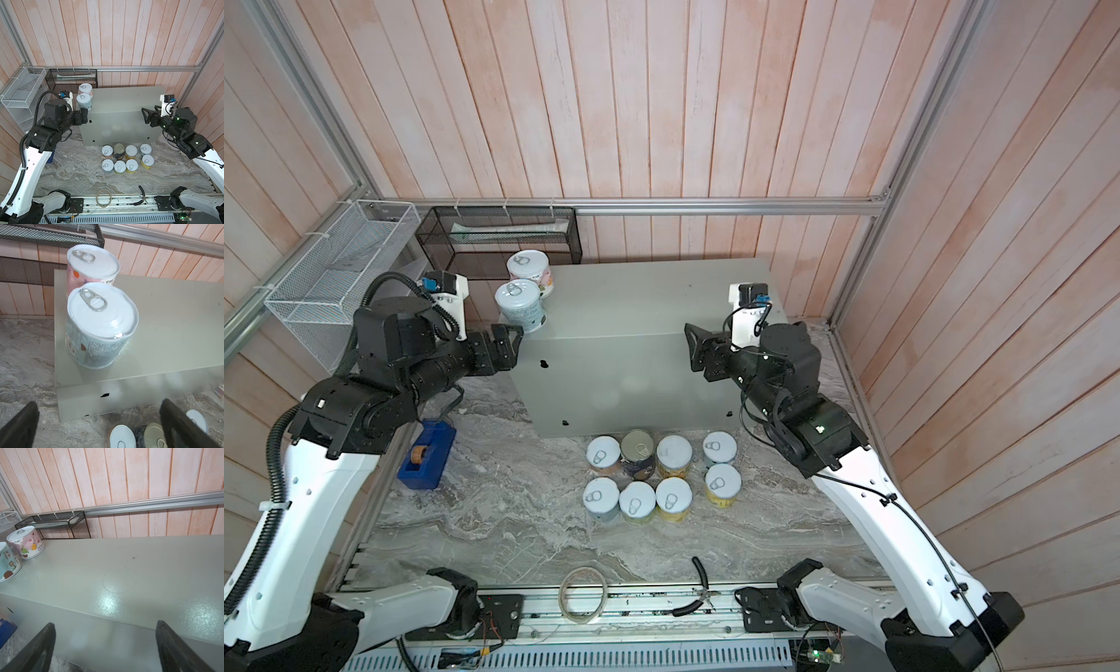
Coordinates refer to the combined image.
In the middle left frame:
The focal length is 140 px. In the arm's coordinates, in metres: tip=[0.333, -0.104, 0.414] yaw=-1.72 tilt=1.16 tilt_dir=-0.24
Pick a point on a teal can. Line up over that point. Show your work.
Teal can: pixel (101, 326)
Where the gripper would land: (70, 440)
Error right in the picture ≈ 0.003 m
Error up in the picture ≈ 0.064 m
Picture right, in the arm's axes = (cos(yaw), sin(yaw)) = (cos(-1.72), sin(-1.72)) = (-0.149, -0.989)
Picture up, in the arm's axes = (-sin(yaw), cos(yaw)) = (0.989, -0.149)
Move = error right × picture right + error up × picture up = 0.003 × (-0.149, -0.989) + 0.064 × (0.989, -0.149) = (0.063, -0.013) m
Target = tip + move = (0.333, -0.104) + (0.063, -0.013) = (0.396, -0.117) m
Length of the move = √(0.063² + (-0.013)²) = 0.064 m
Lined up to begin with (within 0.02 m)? 0.064 ≥ 0.02, so no
